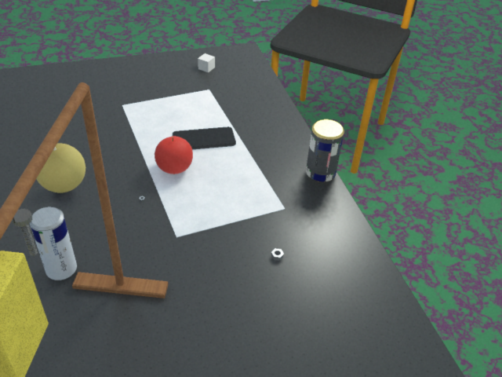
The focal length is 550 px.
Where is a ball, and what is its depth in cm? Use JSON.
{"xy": [63, 170], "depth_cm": 60.4}
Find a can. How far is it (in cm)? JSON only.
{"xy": [53, 243], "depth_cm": 88.7}
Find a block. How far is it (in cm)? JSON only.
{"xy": [206, 63], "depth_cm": 147.4}
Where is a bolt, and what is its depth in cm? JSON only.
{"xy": [23, 221], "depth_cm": 53.2}
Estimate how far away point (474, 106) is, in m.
2.589
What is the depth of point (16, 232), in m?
1.031
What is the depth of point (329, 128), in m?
1.115
